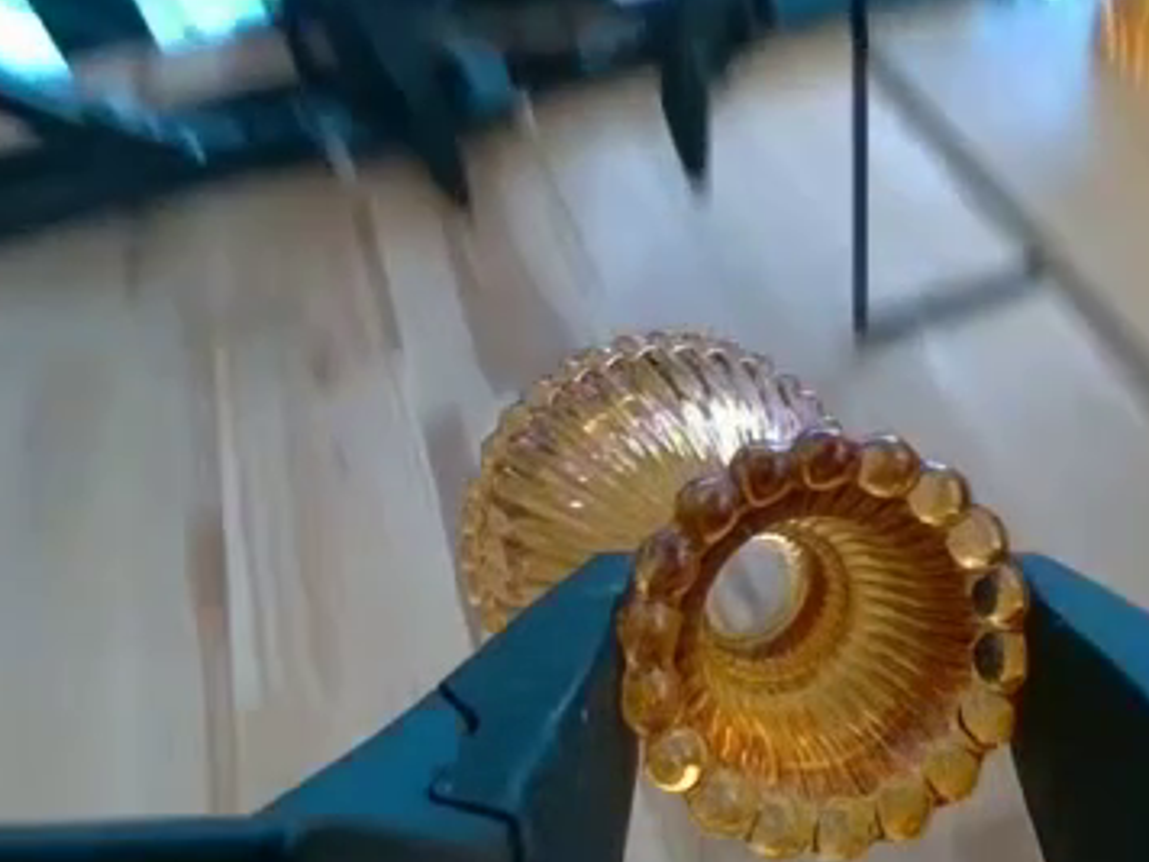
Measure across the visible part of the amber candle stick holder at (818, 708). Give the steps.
Physical size: about 3.5 cm
Edge pixels: (627, 718), (893, 440)
Apparent size = sqrt((893 - 627)^2 + (718 - 440)^2) = 385 px
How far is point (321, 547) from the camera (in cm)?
43.1
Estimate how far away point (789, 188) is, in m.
0.565
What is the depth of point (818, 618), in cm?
11.7
